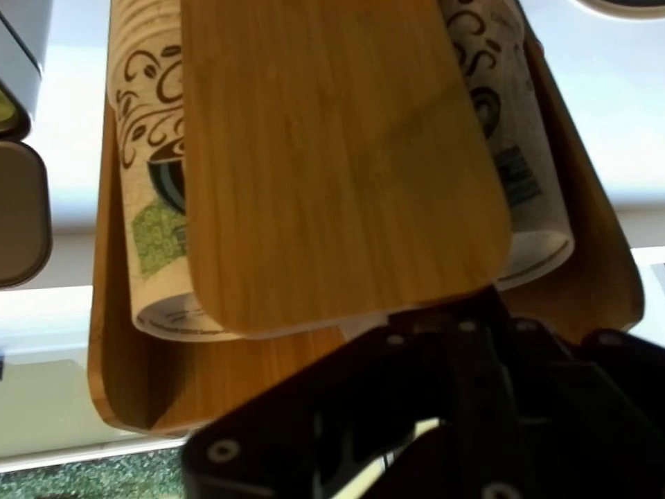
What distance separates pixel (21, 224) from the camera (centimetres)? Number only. 39.3
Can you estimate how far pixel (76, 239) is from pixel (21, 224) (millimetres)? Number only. 565
